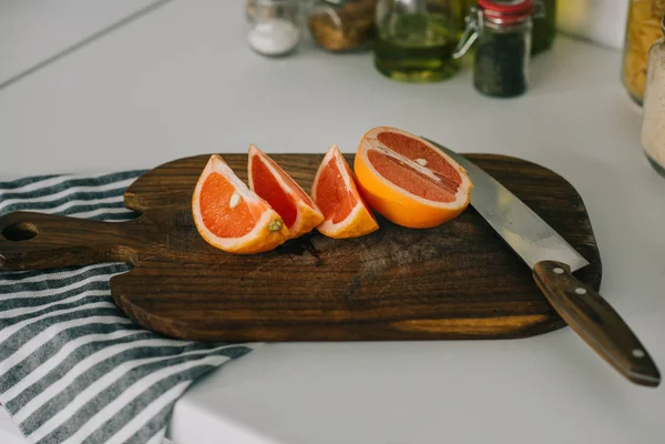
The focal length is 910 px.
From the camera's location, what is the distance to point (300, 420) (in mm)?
808

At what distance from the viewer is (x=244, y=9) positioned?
153 centimetres

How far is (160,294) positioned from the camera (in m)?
0.90

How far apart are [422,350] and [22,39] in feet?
3.02

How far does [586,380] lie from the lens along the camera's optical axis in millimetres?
834

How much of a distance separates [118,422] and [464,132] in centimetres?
61

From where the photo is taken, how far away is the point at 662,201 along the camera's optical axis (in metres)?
1.06

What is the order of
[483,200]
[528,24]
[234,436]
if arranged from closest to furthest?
1. [234,436]
2. [483,200]
3. [528,24]

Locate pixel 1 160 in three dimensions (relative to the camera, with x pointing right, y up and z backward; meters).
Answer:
(-0.44, 0.08, -1.20)

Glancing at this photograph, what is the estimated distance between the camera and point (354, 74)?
53.0 inches

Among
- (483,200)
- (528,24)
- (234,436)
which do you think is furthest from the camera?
(528,24)

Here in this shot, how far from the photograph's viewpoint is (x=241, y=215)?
36.8 inches

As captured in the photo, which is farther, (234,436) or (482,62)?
(482,62)

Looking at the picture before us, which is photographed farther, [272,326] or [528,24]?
[528,24]

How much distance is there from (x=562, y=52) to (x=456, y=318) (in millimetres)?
642

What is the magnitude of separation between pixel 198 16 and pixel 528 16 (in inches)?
23.7

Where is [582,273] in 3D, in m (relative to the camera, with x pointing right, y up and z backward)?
(0.25, -0.05, -0.91)

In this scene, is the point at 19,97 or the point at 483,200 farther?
the point at 19,97

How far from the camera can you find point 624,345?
0.76 metres

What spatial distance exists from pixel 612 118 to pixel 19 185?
0.77 m

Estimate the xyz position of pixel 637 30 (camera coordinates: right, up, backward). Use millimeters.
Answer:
(387, 242, -1150)

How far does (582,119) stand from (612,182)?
6.0 inches

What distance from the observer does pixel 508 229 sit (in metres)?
0.95
